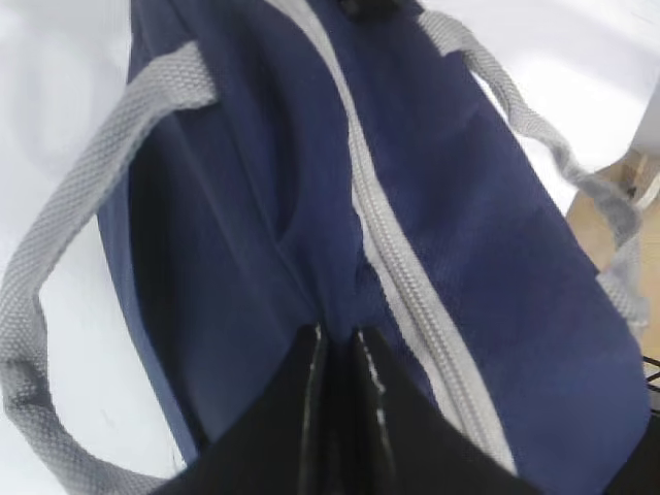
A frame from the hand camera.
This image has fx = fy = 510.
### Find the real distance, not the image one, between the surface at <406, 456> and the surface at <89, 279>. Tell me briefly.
Looks like 34.9 cm.

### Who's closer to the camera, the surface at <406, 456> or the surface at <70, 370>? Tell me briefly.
the surface at <406, 456>

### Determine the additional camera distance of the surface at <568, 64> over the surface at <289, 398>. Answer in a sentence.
I'd say 37.8 cm.

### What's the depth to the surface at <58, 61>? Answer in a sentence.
It's roughly 38.7 cm from the lens.

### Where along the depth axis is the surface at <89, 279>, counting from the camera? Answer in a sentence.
It's 36.6 cm away.

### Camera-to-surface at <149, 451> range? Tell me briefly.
About 35.5 cm.

